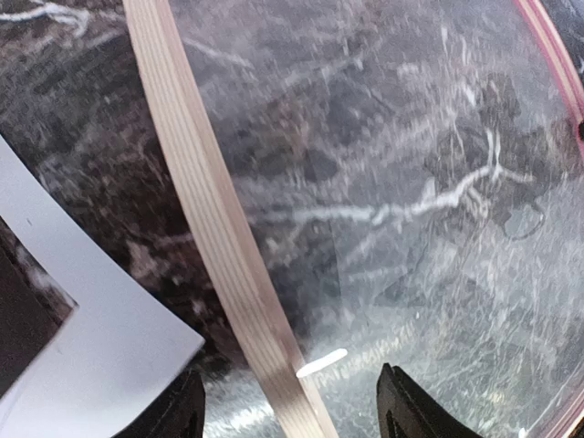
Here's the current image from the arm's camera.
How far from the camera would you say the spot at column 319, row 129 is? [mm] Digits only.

135

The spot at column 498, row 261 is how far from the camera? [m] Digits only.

0.155

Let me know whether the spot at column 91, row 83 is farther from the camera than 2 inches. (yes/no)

yes

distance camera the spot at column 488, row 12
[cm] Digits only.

17.3

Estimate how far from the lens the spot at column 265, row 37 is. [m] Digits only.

0.133

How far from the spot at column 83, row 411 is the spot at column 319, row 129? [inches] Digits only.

6.7

